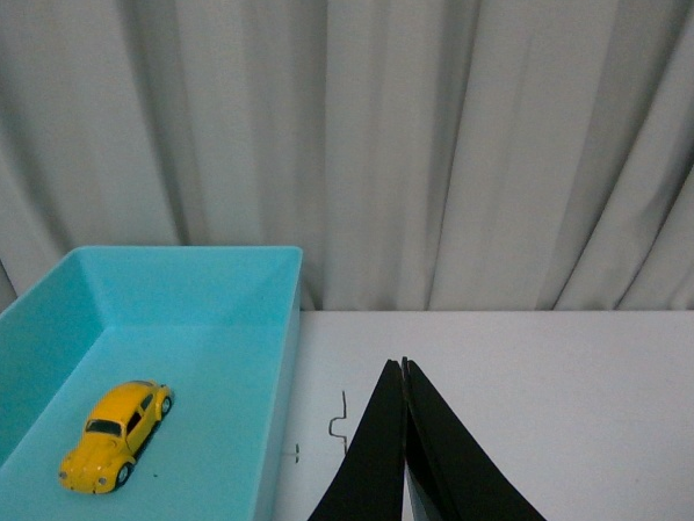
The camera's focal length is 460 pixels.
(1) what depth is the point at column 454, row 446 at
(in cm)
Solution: Roughly 7.2 cm.
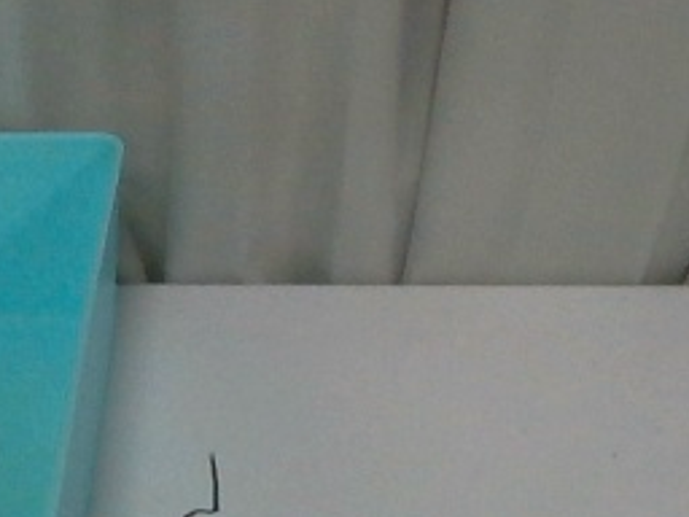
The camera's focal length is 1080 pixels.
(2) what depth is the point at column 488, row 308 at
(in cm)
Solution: Roughly 57.4 cm.
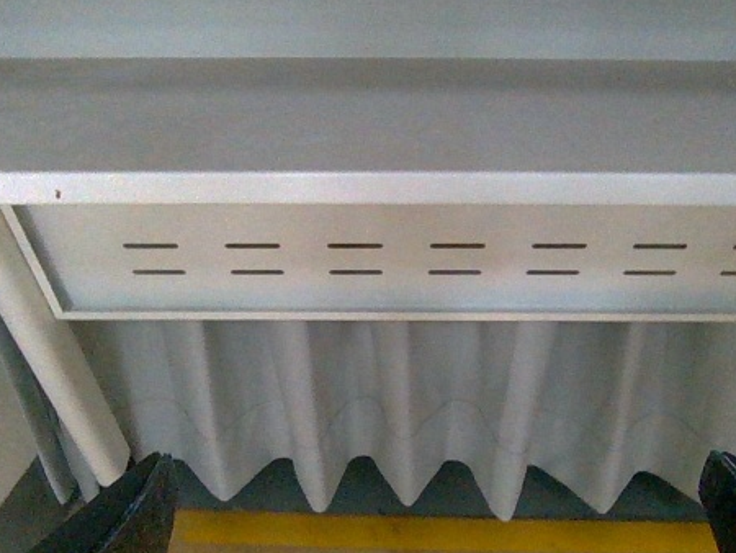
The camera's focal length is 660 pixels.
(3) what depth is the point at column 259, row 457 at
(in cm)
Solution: Roughly 76.8 cm.
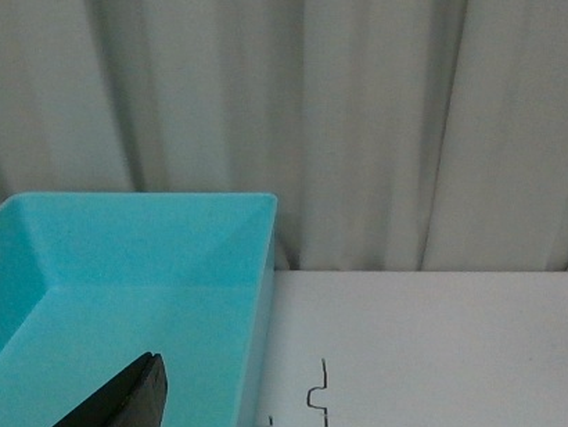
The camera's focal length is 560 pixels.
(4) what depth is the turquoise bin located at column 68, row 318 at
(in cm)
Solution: Roughly 51.6 cm.
